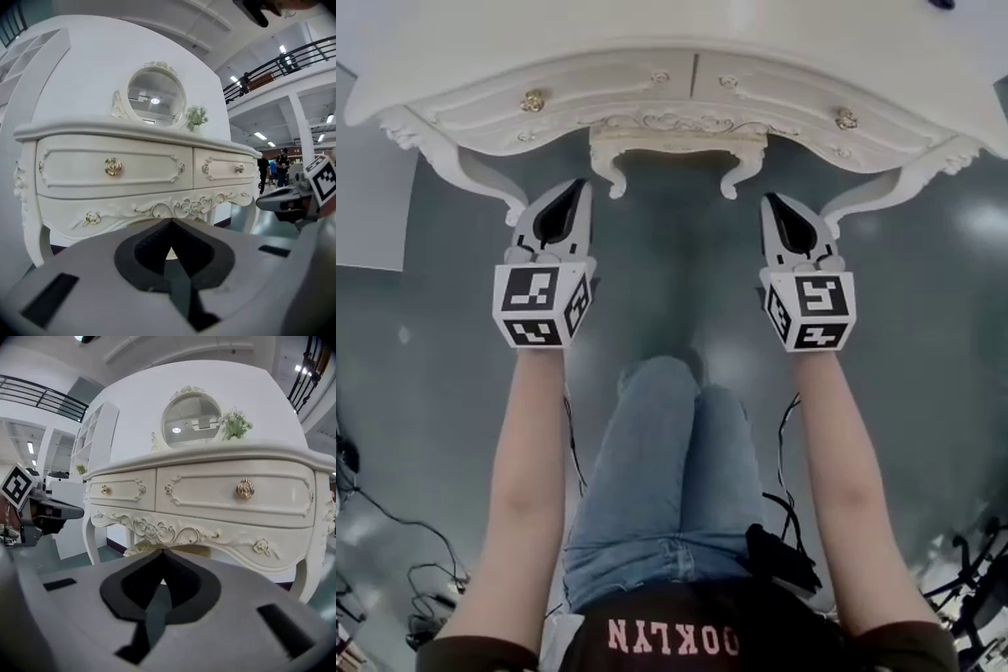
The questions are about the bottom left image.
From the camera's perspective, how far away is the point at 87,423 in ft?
3.443

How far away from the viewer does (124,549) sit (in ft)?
3.104

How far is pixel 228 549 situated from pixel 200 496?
123 millimetres

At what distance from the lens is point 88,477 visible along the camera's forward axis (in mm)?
401

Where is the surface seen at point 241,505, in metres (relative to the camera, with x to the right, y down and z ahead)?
(0.135, 0.002, 0.161)

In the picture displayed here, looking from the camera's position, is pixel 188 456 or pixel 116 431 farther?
pixel 116 431

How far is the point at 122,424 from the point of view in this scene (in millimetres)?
924

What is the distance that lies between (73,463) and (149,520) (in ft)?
5.949

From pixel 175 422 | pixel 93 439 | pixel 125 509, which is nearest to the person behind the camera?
pixel 125 509

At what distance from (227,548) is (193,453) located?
0.682 feet

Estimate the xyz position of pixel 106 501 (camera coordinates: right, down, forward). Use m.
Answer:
(-0.230, -0.010, 0.333)

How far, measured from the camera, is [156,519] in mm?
254

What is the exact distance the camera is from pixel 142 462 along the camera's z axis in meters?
0.255

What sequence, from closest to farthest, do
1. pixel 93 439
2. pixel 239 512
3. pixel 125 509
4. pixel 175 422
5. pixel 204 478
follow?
pixel 239 512 < pixel 204 478 < pixel 125 509 < pixel 175 422 < pixel 93 439

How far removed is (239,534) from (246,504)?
0.188 ft

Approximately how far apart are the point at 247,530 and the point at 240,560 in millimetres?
63

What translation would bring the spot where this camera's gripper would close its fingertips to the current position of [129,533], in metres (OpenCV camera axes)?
(-0.298, 0.189, 0.647)

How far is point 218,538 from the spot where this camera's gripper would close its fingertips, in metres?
0.136

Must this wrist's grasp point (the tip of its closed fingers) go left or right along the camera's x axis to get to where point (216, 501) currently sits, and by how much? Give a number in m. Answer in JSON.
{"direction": "right", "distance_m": 0.108}

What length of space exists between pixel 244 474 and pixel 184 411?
2.669 ft

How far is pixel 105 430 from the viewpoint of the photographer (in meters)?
0.891

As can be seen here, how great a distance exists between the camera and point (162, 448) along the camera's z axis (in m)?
0.663

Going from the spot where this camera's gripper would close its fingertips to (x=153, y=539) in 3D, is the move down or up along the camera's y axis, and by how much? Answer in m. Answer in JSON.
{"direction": "down", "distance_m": 0.047}

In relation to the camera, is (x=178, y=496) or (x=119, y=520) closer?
(x=178, y=496)

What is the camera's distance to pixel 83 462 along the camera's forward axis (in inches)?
47.47

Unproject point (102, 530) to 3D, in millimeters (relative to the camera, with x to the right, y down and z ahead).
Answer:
(-799, 338, 1046)

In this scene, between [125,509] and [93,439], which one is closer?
[125,509]
